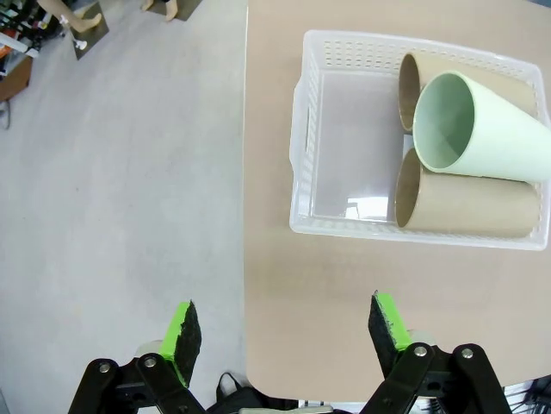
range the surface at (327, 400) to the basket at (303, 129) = 13.7 inches
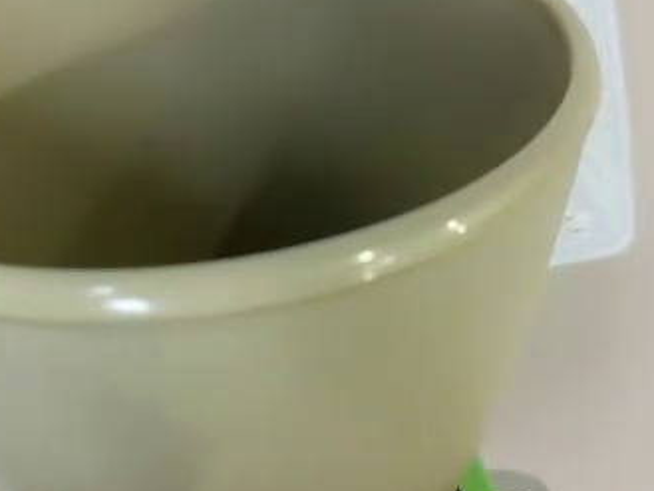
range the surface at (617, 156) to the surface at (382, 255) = 10.1 inches
